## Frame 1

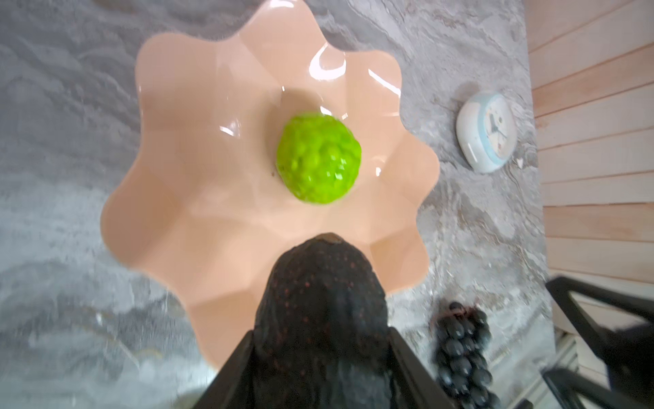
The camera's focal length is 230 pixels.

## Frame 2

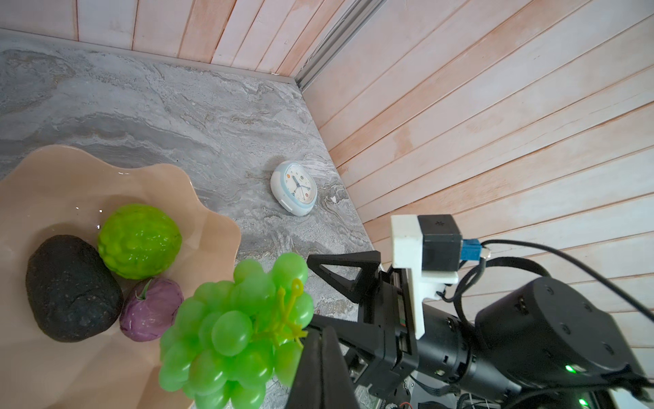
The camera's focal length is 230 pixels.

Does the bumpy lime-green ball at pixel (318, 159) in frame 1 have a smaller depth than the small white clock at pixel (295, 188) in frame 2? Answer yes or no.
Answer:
Yes.
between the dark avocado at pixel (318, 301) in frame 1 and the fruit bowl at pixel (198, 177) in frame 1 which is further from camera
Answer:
The fruit bowl.
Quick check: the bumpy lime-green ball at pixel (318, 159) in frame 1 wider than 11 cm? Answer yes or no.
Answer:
No.
